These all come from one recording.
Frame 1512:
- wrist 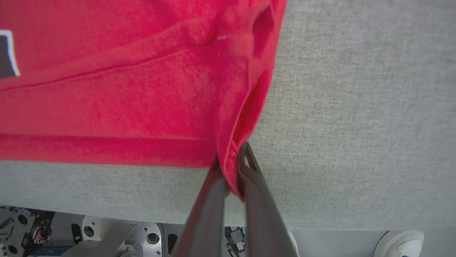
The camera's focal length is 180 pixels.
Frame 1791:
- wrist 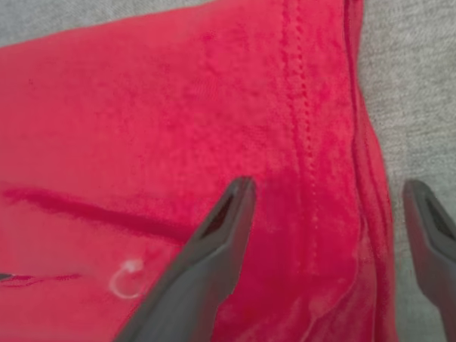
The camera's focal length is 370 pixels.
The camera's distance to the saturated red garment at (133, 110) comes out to 13 cm.
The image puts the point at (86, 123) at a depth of 14 cm.
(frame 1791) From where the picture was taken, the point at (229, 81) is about 11 cm away.
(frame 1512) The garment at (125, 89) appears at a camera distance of 9 cm.
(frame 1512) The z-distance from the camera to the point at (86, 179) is 12 cm.
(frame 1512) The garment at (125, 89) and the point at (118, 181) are 6 cm apart.
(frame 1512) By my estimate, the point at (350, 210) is 12 cm from the camera.
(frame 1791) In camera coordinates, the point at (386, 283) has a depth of 10 cm.
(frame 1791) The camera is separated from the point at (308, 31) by 9 cm.
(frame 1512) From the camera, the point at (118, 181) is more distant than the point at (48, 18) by 3 cm.
